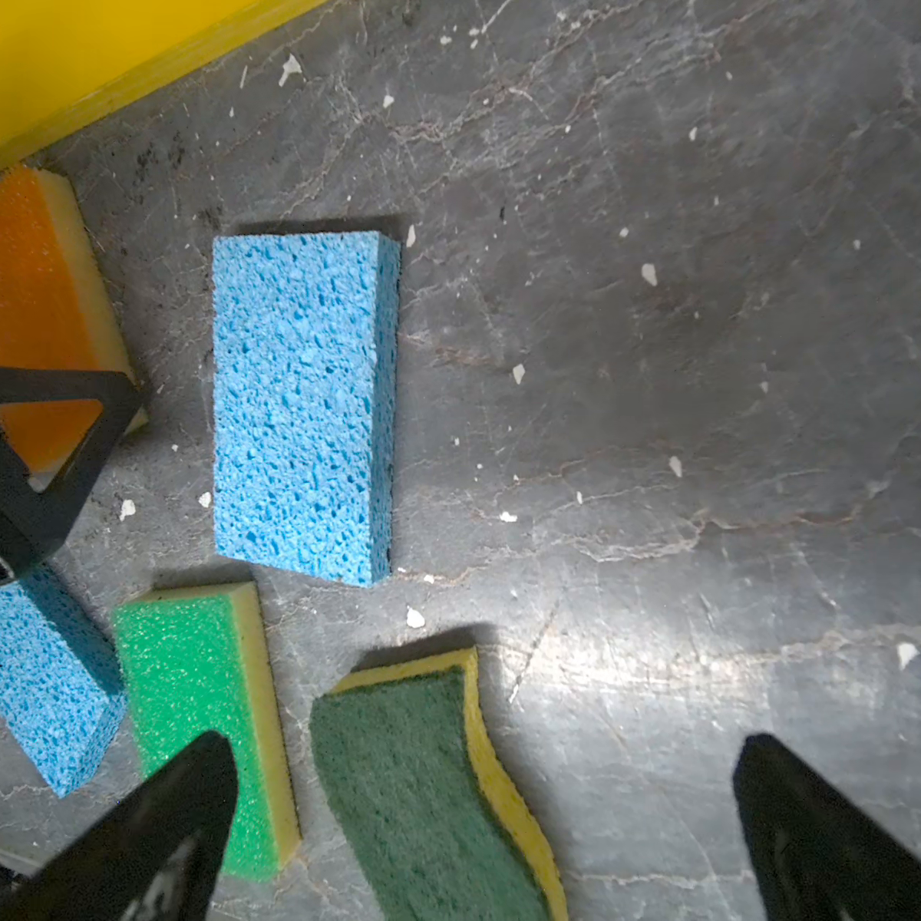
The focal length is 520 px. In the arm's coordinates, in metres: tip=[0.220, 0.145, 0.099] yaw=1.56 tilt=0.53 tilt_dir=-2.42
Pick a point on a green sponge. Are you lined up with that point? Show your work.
Green sponge: at (190, 635)
Where the gripper would land: (577, 594)
Offset right in the image ≈ -0.160 m
Offset up in the image ≈ -0.029 m
Image right, in the arm's axes = (cos(yaw), sin(yaw)) = (cos(1.56), sin(1.56)) = (0.011, 1.000)
Image up, in the arm's axes = (-sin(yaw), cos(yaw)) = (-1.000, 0.011)
Move = offset right × image right + offset up × image up = -0.160 × (0.011, 1.000) + (-0.029) × (-1.000, 0.011) = (0.027, -0.160) m
Goal = tip + move = (0.220, 0.145) + (0.027, -0.160) = (0.247, -0.015) m
Distance to move = √(0.027² + (-0.160)²) = 0.162 m
Lined up (within 0.02 m)? 0.162 ≥ 0.02, so no
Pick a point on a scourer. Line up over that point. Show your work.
Scourer: at (302, 292)
Where the gripper would land: (577, 594)
Offset right in the image ≈ -0.099 m
Offset up in the image ≈ 0.100 m
Image right, in the arm's axes = (cos(yaw), sin(yaw)) = (cos(1.56), sin(1.56)) = (0.011, 1.000)
Image up, in the arm's axes = (-sin(yaw), cos(yaw)) = (-1.000, 0.011)
Move = offset right × image right + offset up × image up = -0.099 × (0.011, 1.000) + 0.100 × (-1.000, 0.011) = (-0.101, -0.098) m
Goal = tip + move = (0.220, 0.145) + (-0.101, -0.098) = (0.119, 0.047) m
Distance to move = √((-0.101)² + (-0.098)²) = 0.141 m
Lined up to begin with (within 0.02 m)? 0.141 ≥ 0.02, so no
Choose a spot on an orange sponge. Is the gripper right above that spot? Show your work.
Orange sponge: at (37, 308)
Where the gripper would land: (577, 594)
Offset right in the image ≈ -0.240 m
Offset up in the image ≈ 0.103 m
Image right, in the arm's axes = (cos(yaw), sin(yaw)) = (cos(1.56), sin(1.56)) = (0.011, 1.000)
Image up, in the arm's axes = (-sin(yaw), cos(yaw)) = (-1.000, 0.011)
Move = offset right × image right + offset up × image up = -0.240 × (0.011, 1.000) + 0.103 × (-1.000, 0.011) = (-0.106, -0.239) m
Goal = tip + move = (0.220, 0.145) + (-0.106, -0.239) = (0.114, -0.094) m
Distance to move = √((-0.106)² + (-0.239)²) = 0.261 m
Lined up (within 0.02 m)? 0.261 ≥ 0.02, so no
